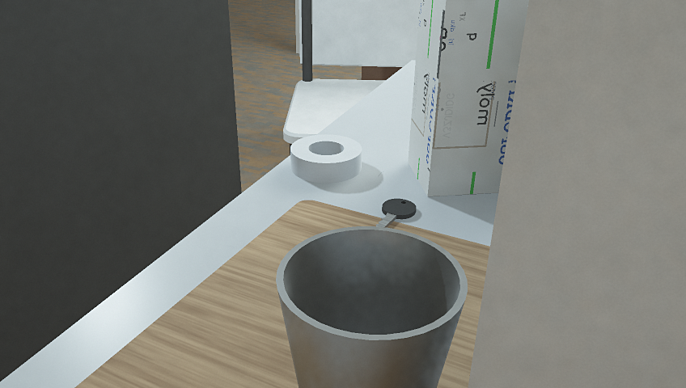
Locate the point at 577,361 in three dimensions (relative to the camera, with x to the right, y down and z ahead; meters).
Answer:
(0.079, 0.057, 0.202)

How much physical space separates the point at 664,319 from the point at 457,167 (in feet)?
1.013

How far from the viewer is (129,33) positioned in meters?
0.780

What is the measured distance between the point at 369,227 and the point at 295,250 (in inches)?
1.56

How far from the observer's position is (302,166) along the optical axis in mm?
516

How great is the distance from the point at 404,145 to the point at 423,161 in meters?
0.093

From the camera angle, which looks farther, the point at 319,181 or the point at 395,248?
the point at 319,181

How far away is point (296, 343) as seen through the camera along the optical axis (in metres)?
0.239

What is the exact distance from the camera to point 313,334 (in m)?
0.223

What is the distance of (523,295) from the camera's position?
0.653ft

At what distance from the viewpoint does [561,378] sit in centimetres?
20.7

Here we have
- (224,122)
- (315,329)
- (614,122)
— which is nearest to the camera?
(614,122)

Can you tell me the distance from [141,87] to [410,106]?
15.01 inches

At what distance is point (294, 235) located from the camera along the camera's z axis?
438mm

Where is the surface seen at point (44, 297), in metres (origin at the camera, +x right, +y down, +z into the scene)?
(-0.370, 0.128, 0.738)

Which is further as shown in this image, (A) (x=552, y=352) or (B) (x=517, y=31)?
(B) (x=517, y=31)

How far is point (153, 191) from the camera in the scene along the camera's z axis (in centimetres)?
89.1
